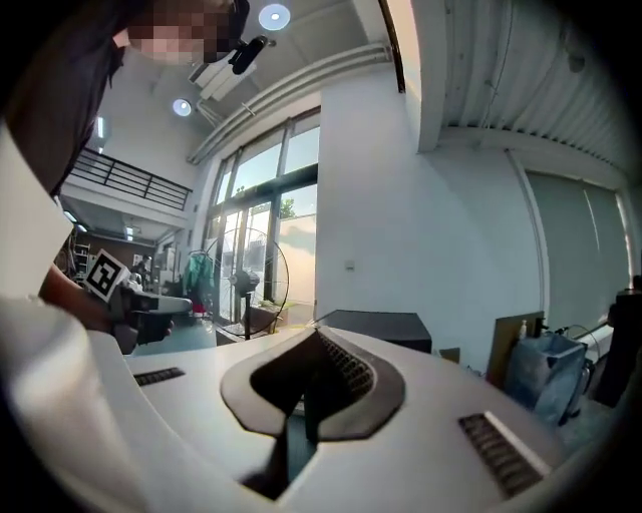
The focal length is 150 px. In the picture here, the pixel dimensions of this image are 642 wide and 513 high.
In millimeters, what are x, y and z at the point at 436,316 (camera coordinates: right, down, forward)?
(992, 529, 1062)

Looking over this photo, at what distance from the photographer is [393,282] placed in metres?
1.27

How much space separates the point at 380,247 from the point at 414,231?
348 mm

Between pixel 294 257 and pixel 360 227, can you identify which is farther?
pixel 294 257

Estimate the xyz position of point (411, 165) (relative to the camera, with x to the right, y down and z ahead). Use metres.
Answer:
(0.939, -0.922, 1.303)

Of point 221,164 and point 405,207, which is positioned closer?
point 405,207

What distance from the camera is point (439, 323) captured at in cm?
103.9

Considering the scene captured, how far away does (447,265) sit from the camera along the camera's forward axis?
3.542 ft

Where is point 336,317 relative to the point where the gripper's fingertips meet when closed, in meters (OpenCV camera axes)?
(0.110, 0.368, 0.865)

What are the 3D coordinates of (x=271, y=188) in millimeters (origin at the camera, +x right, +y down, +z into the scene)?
(-922, -1218, 2602)

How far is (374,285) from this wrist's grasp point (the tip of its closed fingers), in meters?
1.35

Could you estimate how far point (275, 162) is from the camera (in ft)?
9.21

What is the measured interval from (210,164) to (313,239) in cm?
476.9

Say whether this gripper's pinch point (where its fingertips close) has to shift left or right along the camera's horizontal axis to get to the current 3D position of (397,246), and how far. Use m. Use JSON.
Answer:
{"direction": "right", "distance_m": 0.705}

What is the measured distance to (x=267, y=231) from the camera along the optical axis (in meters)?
2.50

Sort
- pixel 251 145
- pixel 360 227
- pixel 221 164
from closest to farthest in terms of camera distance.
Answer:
pixel 360 227, pixel 251 145, pixel 221 164

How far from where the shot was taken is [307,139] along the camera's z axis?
2.53 meters

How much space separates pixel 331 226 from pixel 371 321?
1.06 metres

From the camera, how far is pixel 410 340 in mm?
516

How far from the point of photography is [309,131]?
255.6 centimetres

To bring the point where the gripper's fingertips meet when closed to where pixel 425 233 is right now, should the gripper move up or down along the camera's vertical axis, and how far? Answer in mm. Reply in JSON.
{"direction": "up", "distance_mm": 238}

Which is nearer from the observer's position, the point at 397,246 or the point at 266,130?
the point at 397,246

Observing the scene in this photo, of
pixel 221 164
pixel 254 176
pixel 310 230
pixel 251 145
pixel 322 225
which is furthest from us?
pixel 221 164

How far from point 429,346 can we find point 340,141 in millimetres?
2243

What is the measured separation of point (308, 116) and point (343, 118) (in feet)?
5.20

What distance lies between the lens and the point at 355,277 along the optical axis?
56.35 inches

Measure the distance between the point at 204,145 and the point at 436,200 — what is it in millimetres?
6303
